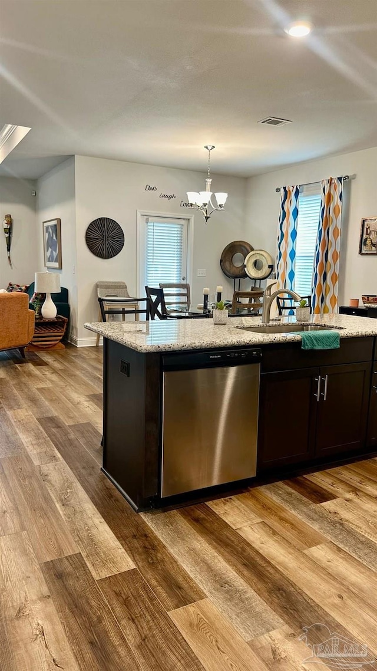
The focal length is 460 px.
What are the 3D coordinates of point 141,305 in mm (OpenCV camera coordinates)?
(-789, -495, 7609)

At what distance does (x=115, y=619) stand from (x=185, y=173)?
23.0 feet

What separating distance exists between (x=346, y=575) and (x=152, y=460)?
1025 millimetres

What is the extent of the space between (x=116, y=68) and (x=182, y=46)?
0.66 m

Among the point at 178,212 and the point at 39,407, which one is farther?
the point at 178,212

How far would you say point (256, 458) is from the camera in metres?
2.70

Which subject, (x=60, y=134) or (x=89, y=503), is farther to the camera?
(x=60, y=134)

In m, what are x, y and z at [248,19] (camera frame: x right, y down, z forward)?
(0.37, -1.97, 2.85)

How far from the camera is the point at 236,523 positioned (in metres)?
2.35

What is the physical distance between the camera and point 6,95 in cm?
424

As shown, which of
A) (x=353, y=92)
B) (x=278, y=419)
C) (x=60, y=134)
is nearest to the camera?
(x=278, y=419)

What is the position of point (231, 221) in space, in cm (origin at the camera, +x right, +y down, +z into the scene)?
(78, -204, 822)

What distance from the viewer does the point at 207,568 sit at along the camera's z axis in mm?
1990

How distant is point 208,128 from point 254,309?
7.42ft

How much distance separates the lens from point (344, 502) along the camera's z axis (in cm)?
257

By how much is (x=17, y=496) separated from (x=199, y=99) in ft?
11.9

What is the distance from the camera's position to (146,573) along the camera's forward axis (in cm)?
195

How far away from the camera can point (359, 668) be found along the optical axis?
1.49 meters

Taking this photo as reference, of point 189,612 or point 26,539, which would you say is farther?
point 26,539

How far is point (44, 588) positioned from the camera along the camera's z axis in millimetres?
1846

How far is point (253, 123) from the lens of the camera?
4883 millimetres

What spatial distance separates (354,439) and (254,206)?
579 cm

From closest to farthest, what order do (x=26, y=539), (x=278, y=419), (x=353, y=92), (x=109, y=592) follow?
(x=109, y=592) < (x=26, y=539) < (x=278, y=419) < (x=353, y=92)
